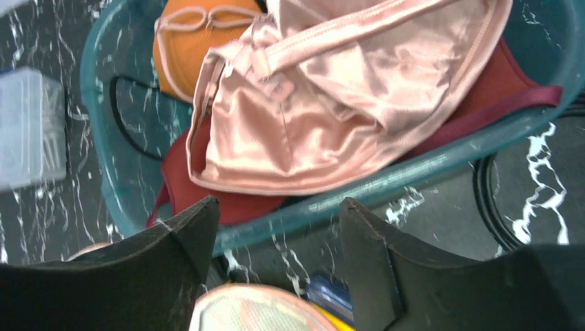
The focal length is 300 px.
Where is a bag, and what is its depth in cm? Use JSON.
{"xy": [344, 76], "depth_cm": 19.9}
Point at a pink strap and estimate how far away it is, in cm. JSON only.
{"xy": [543, 96], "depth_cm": 16.1}
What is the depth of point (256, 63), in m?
0.211
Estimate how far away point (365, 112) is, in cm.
19.2
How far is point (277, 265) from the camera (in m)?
0.288
